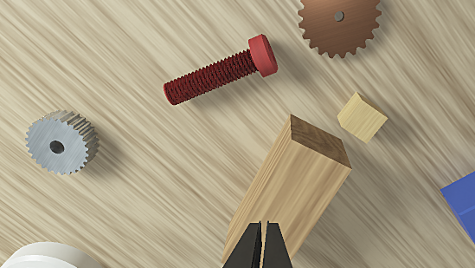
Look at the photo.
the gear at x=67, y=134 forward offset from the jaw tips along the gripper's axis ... 12.5 centimeters
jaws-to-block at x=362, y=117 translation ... right by 5.5 centimeters; up by 1.1 centimeters; forward by 12.3 centimeters
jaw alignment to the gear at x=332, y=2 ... right by 3.4 centimeters; up by 8.0 centimeters
